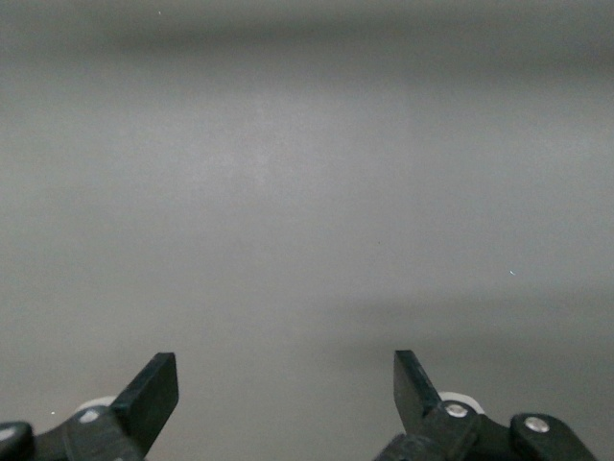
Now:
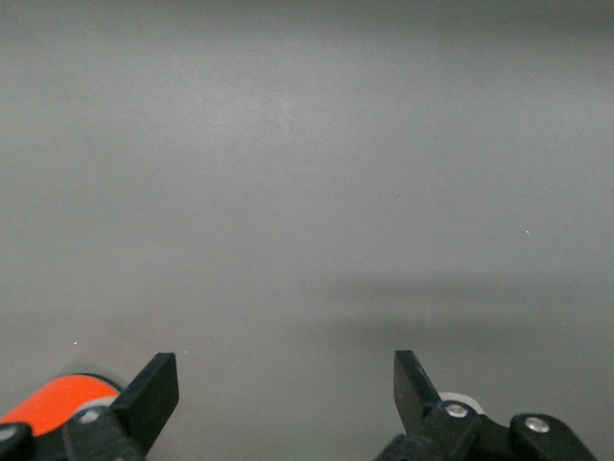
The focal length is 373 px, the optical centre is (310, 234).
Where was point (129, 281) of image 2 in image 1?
[108, 345]
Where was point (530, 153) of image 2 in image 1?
[506, 193]
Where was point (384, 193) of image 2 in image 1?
[363, 241]
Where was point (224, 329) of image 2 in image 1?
[207, 390]
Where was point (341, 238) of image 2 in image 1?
[323, 289]
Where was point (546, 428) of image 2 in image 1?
on the gripper
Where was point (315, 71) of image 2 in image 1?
[287, 125]
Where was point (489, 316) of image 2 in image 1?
[482, 362]
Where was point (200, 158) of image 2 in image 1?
[177, 216]
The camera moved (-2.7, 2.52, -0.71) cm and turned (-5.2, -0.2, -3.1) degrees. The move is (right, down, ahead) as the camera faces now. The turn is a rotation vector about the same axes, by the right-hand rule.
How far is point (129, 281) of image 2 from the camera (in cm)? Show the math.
In image 1: (108, 345)
Lens distortion: small
Corrected for the turn = (108, 345) rotated by (5.2, 0.2, 3.1) degrees = (109, 298)
Parallax in x = 109 - 129 = -20 px
Pixels from centre = 109 - 310 = -201 px
Depth = (focal length * move right - pixels from centre * move ahead) / parallax = (373 * (-2.7) - (-201) * (-0.71)) / (-20) = (-1007.1 - 142.71) / (-20) = -1149.81 / (-20) = 57.5 cm
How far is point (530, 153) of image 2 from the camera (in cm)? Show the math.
In image 1: (506, 193)
Lens distortion: small
Corrected for the turn = (506, 193) rotated by (5.2, 0.2, 3.1) degrees = (513, 169)
Parallax in x = 513 - 530 = -17 px
Pixels from centre = 513 - 310 = 203 px
Depth = (focal length * move right - pixels from centre * move ahead) / parallax = (373 * (-2.7) - 203 * (-0.71)) / (-17) = (-1007.1 - (-144.13)) / (-17) = -862.97 / (-17) = 50.8 cm
